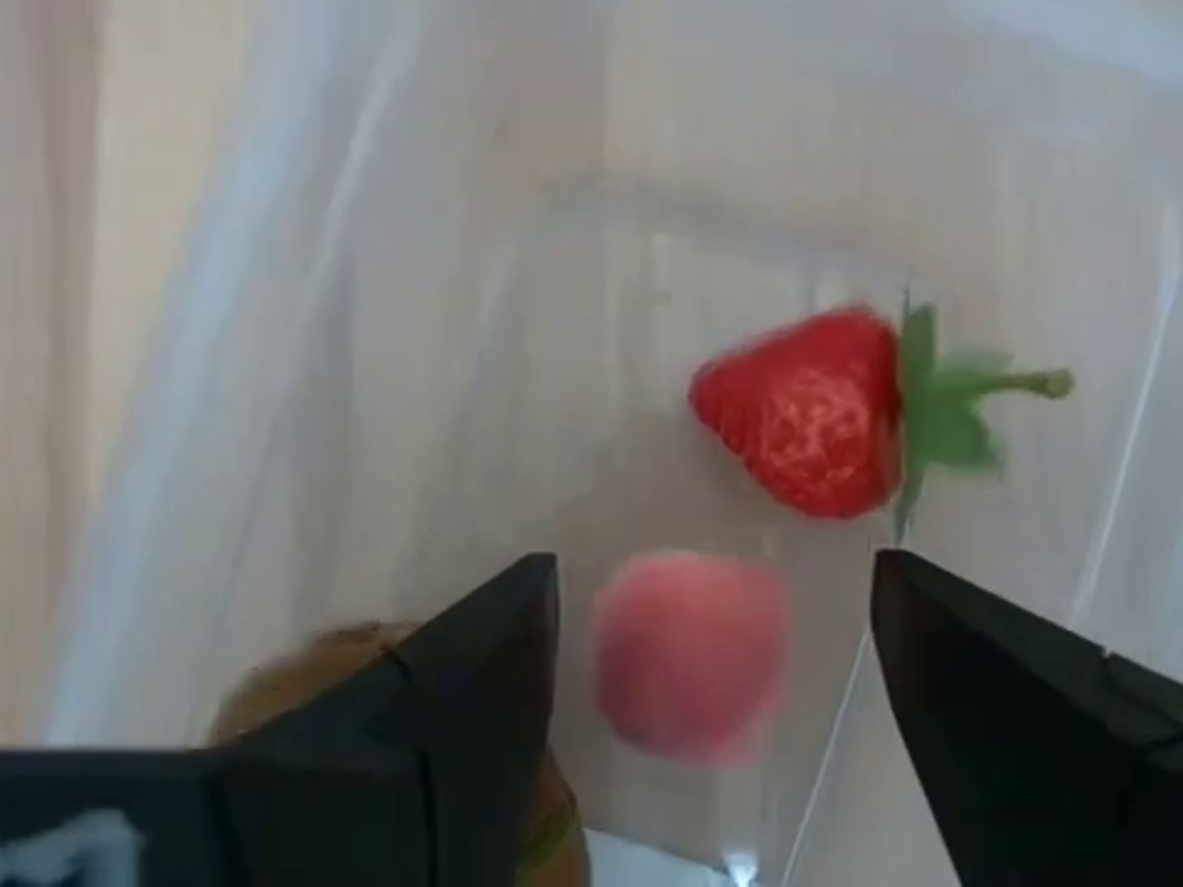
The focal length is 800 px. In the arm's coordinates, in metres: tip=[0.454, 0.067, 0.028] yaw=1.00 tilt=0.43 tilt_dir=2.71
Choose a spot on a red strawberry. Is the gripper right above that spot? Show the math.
Red strawberry: pixel (812, 410)
Going straight down, the gripper lands at: (708, 564)
Offset right in the image ≈ 0.015 m
Offset up in the image ≈ 0.024 m
Image right, in the arm's axes = (cos(yaw), sin(yaw)) = (cos(1.00), sin(1.00)) = (0.540, 0.841)
Image up, in the arm's axes = (-sin(yaw), cos(yaw)) = (-0.841, 0.540)
Move = offset right × image right + offset up × image up = 0.015 × (0.540, 0.841) + 0.024 × (-0.841, 0.540) = (-0.012, 0.026) m
Goal = tip + move = (0.454, 0.067) + (-0.012, 0.026) = (0.442, 0.093) m
Length of the move = √((-0.012)² + 0.026²) = 0.029 m
Lined up (within 0.02 m)? 0.029 ≥ 0.02, so no
